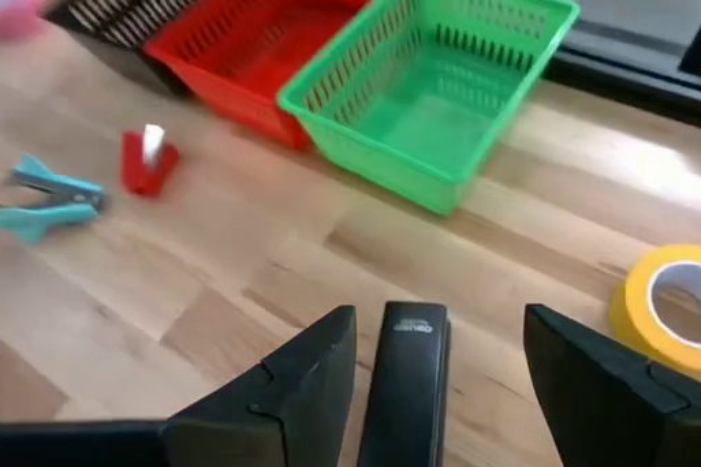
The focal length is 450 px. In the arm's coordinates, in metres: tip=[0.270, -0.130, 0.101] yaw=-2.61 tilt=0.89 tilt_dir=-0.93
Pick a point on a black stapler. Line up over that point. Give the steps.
Black stapler: pixel (410, 376)
Spot straight below the gripper: (459, 409)
Offset right in the picture ≈ -0.018 m
Offset up in the picture ≈ 0.006 m
Picture right, in the arm's axes = (cos(yaw), sin(yaw)) = (cos(-2.61), sin(-2.61)) = (-0.862, -0.507)
Picture up, in the arm's axes = (-sin(yaw), cos(yaw)) = (0.507, -0.862)
Move = offset right × picture right + offset up × picture up = -0.018 × (-0.862, -0.507) + 0.006 × (0.507, -0.862) = (0.019, 0.004) m
New position = tip + move = (0.270, -0.130) + (0.019, 0.004) = (0.289, -0.126) m
Length of the move = √(0.019² + 0.004²) = 0.019 m
Already lined up (within 0.02 m)? 0.019 < 0.02, so yes
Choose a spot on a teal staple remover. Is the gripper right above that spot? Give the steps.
Teal staple remover: pixel (77, 195)
Spot straight below the gripper: (459, 409)
Offset right in the picture ≈ -0.235 m
Offset up in the picture ≈ 0.129 m
Picture right, in the arm's axes = (cos(yaw), sin(yaw)) = (cos(-2.61), sin(-2.61)) = (-0.862, -0.507)
Picture up, in the arm's axes = (-sin(yaw), cos(yaw)) = (0.507, -0.862)
Move = offset right × picture right + offset up × picture up = -0.235 × (-0.862, -0.507) + 0.129 × (0.507, -0.862) = (0.268, 0.008) m
New position = tip + move = (0.270, -0.130) + (0.268, 0.008) = (0.538, -0.122) m
Length of the move = √(0.268² + 0.008²) = 0.268 m
Lined up (within 0.02 m)? 0.268 ≥ 0.02, so no
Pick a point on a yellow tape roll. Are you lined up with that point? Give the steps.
Yellow tape roll: pixel (692, 307)
Spot straight below the gripper: (459, 409)
Offset right in the picture ≈ 0.119 m
Offset up in the picture ≈ 0.046 m
Picture right, in the arm's axes = (cos(yaw), sin(yaw)) = (cos(-2.61), sin(-2.61)) = (-0.862, -0.507)
Picture up, in the arm's axes = (-sin(yaw), cos(yaw)) = (0.507, -0.862)
Move = offset right × picture right + offset up × picture up = 0.119 × (-0.862, -0.507) + 0.046 × (0.507, -0.862) = (-0.079, -0.100) m
New position = tip + move = (0.270, -0.130) + (-0.079, -0.100) = (0.191, -0.230) m
Length of the move = √((-0.079)² + (-0.100)²) = 0.127 m
Lined up (within 0.02 m)? 0.127 ≥ 0.02, so no
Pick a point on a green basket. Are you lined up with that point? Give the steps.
Green basket: pixel (429, 82)
Spot straight below the gripper: (459, 409)
Offset right in the picture ≈ -0.008 m
Offset up in the picture ≈ 0.217 m
Picture right, in the arm's axes = (cos(yaw), sin(yaw)) = (cos(-2.61), sin(-2.61)) = (-0.862, -0.507)
Picture up, in the arm's axes = (-sin(yaw), cos(yaw)) = (0.507, -0.862)
Move = offset right × picture right + offset up × picture up = -0.008 × (-0.862, -0.507) + 0.217 × (0.507, -0.862) = (0.117, -0.183) m
New position = tip + move = (0.270, -0.130) + (0.117, -0.183) = (0.387, -0.313) m
Length of the move = √(0.117² + (-0.183)²) = 0.217 m
Lined up (within 0.02 m)? 0.217 ≥ 0.02, so no
